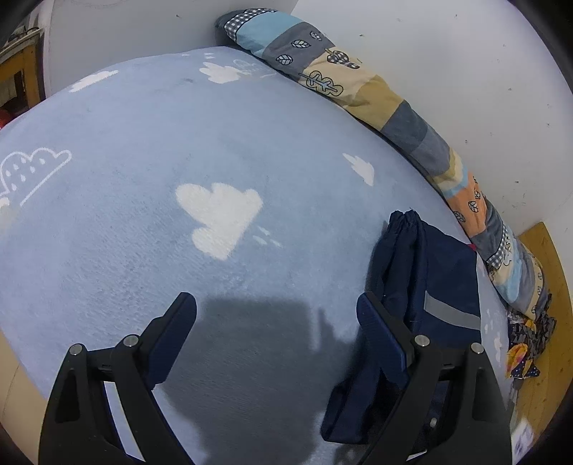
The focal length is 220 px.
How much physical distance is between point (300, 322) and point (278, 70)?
652 mm

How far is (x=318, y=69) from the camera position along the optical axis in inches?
18.48

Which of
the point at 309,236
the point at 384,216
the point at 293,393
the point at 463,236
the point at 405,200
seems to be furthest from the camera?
the point at 463,236

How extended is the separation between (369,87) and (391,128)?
0.434ft

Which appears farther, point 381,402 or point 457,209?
point 457,209

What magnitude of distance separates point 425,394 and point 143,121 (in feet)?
1.18

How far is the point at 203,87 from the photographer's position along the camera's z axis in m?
0.33

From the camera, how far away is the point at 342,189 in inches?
12.57

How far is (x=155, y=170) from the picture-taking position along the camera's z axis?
209 millimetres

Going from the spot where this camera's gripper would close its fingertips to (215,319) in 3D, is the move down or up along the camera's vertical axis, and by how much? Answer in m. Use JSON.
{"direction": "down", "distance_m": 0.034}

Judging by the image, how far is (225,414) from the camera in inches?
4.90

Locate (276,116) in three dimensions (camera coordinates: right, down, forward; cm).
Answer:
(0.1, -21.5, 36.3)

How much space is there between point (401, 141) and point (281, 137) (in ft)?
1.27

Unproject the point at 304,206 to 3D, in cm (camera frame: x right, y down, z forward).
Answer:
(3.5, -3.4, 26.7)

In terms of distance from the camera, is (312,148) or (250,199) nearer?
(250,199)

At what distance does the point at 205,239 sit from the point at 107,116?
0.25 m

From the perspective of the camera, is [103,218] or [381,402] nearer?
[381,402]

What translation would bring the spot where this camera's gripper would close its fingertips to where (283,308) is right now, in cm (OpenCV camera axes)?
(0.7, 3.2, 6.1)

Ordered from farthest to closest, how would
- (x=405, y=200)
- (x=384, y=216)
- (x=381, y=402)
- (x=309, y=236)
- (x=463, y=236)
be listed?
(x=463, y=236) → (x=405, y=200) → (x=384, y=216) → (x=309, y=236) → (x=381, y=402)

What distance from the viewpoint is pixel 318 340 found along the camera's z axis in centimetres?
18.8

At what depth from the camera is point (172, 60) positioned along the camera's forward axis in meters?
0.37

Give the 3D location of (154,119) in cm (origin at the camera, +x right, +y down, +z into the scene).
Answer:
(-17.1, -16.2, 24.7)

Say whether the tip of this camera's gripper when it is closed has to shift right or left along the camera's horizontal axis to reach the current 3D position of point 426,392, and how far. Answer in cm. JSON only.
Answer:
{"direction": "right", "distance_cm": 4.4}

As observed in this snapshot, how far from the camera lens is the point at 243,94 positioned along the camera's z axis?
36.7 cm

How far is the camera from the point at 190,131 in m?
0.26

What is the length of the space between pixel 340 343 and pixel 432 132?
2.040 ft

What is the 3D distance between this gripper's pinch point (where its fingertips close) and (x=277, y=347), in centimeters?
7.3
